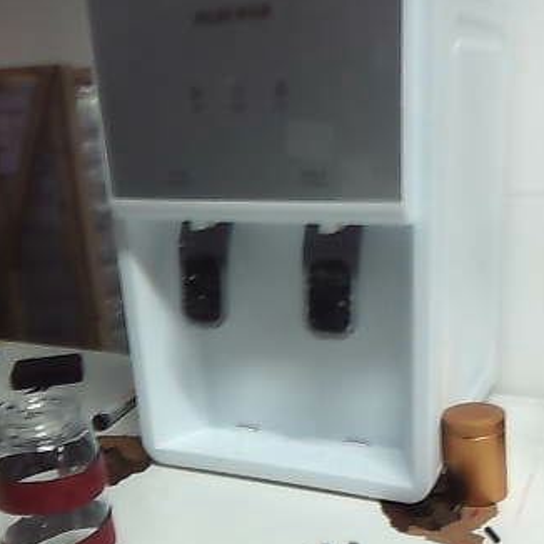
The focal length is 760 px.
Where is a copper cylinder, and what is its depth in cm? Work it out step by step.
Location: (473, 426)
Opposite edges: (474, 402), (474, 504)
Span in pixels = 504 - 402 = 102 px
Real span: about 7.7 cm
Distance from the camera = focal length * real span / span in pixels = 760 * 7.7 / 102 = 57.4 cm
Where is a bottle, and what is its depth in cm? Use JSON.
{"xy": [45, 463], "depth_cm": 43.1}
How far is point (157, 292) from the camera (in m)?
0.609
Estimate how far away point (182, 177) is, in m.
0.534
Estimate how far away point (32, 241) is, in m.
2.263
